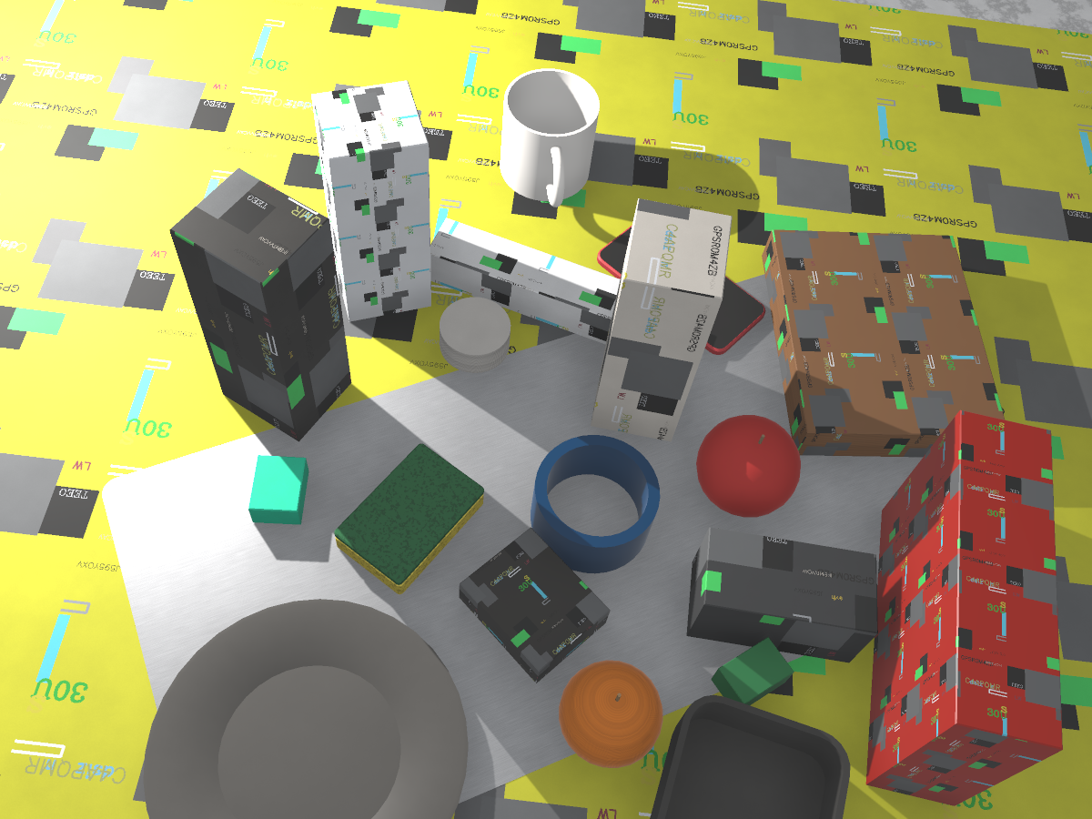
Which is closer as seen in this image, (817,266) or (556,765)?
(556,765)

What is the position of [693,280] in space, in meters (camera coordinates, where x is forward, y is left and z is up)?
(0.730, -0.099, 0.086)

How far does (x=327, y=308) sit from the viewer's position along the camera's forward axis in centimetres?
78.6

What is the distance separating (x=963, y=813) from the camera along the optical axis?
2.472 ft

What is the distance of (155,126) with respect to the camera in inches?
40.32

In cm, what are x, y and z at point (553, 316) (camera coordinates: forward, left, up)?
(92.9, -0.7, 8.0)

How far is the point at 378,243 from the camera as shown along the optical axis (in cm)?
85.1

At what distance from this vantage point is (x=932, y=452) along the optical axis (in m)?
0.78

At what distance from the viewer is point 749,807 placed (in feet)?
2.43

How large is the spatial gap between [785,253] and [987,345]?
0.655ft

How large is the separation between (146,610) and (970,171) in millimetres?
857

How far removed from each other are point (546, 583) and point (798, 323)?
0.32m

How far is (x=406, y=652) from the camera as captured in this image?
0.77 metres

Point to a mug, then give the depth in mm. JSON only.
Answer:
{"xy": [543, 154], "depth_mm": 963}

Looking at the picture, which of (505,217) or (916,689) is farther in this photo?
(505,217)

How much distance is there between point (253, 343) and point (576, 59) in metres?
0.53

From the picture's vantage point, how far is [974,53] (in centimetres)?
117.3

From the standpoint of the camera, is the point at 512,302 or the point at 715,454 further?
the point at 512,302
